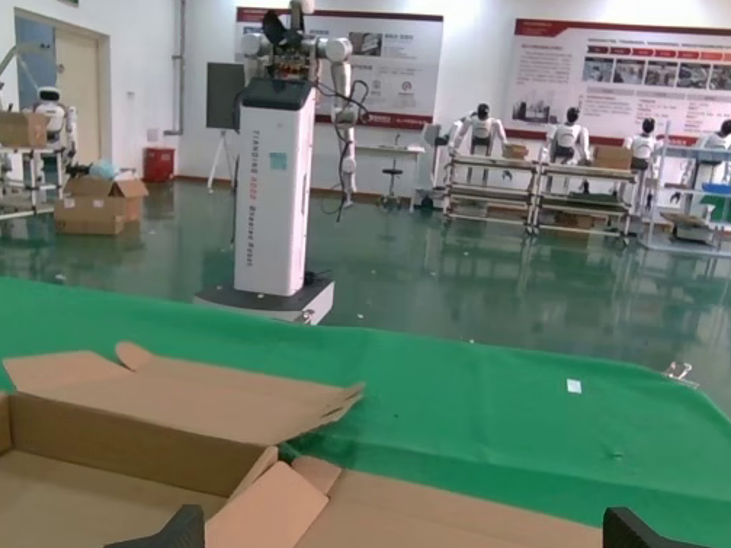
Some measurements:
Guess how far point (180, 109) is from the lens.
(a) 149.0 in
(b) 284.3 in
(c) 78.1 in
(b)
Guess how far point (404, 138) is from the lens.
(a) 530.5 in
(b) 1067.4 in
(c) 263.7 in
(c)
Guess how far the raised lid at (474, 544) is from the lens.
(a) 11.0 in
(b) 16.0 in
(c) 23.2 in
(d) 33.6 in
(b)
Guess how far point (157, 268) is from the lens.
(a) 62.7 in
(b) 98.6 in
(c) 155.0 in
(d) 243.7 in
(c)
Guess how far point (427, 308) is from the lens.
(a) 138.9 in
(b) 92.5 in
(a)
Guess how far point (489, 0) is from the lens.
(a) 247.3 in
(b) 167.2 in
(a)
